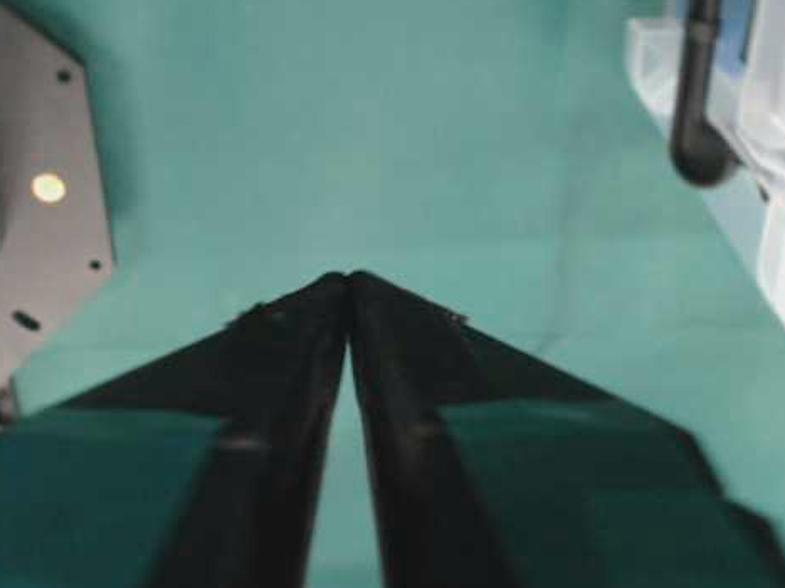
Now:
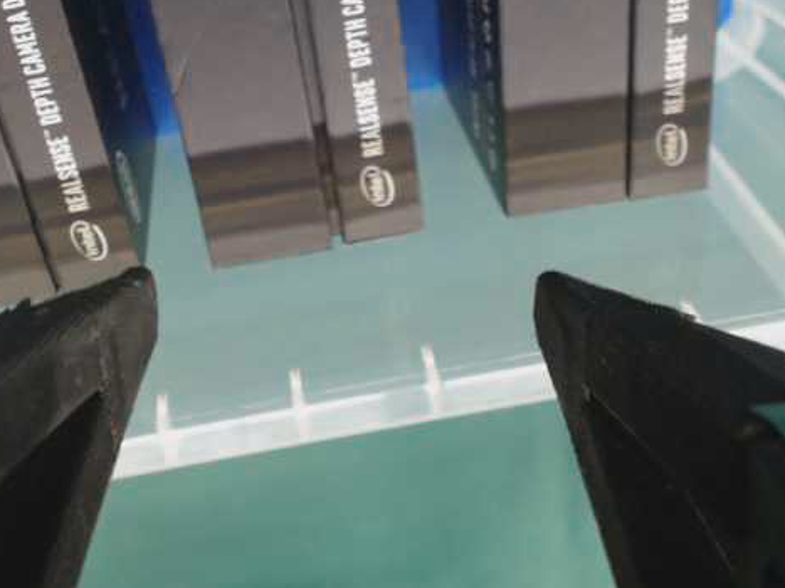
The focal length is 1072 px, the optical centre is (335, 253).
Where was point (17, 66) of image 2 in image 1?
out of view
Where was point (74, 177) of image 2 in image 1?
out of view
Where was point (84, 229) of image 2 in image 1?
out of view
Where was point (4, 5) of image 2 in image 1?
out of view
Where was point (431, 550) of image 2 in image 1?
out of view
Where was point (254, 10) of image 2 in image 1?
out of view
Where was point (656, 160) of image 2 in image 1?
out of view
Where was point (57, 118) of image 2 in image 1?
out of view
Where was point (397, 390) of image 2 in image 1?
out of view
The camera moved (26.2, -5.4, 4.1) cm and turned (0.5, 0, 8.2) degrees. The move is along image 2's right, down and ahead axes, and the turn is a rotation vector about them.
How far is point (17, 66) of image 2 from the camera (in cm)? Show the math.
Same point in image 1: out of view, so can't triangulate
Depth by eye ≈ 24.1 cm
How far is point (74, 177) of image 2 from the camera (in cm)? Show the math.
Same point in image 1: out of view, so can't triangulate
Depth by eye ≈ 25.6 cm
